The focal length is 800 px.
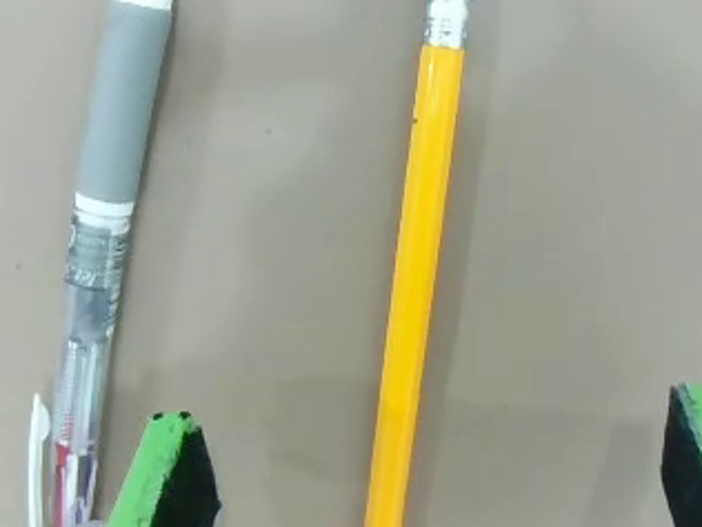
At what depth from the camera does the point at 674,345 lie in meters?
0.15

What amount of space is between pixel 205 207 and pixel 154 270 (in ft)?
0.05

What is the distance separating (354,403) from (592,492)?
5.5cm

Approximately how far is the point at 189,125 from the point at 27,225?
0.04 m

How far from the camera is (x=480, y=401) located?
15.7 centimetres

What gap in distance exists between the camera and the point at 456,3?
5.20 inches

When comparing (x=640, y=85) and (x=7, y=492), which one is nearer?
(x=640, y=85)

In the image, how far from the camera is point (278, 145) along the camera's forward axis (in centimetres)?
14.4

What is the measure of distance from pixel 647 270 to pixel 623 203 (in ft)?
0.05

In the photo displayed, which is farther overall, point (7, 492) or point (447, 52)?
point (7, 492)

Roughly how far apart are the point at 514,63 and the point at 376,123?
27mm

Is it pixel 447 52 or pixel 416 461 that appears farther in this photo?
pixel 416 461

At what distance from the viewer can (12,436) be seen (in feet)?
0.54

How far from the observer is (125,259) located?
0.493 feet

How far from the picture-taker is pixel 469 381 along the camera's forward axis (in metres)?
0.16

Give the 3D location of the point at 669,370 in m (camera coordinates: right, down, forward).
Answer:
(0.064, 0.022, 0.154)

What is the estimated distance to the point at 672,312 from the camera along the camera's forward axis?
0.493ft

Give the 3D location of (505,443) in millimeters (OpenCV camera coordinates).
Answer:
(31, 37, 159)

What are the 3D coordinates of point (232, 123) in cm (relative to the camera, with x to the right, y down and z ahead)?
(-2.2, -2.5, 14.3)

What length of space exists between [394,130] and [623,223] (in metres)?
0.05

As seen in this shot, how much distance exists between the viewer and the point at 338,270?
5.90 inches
